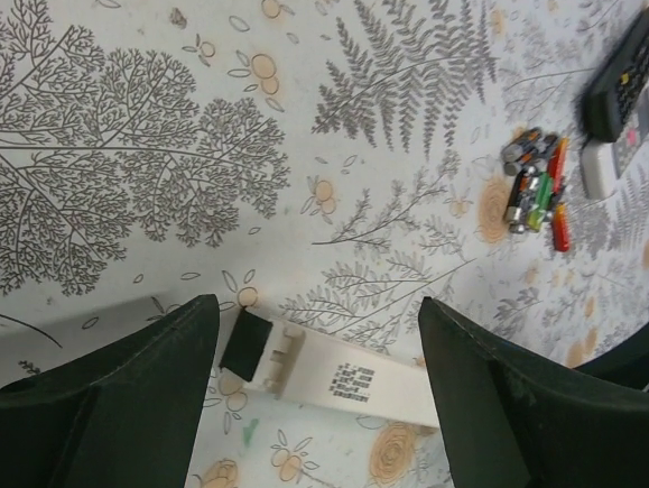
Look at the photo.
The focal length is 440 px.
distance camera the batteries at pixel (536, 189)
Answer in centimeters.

31.9

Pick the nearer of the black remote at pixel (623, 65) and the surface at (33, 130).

surface at (33, 130)

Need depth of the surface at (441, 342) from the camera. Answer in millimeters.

121

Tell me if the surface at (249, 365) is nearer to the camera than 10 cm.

no

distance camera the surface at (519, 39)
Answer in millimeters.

302

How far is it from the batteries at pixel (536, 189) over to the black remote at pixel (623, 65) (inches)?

6.1

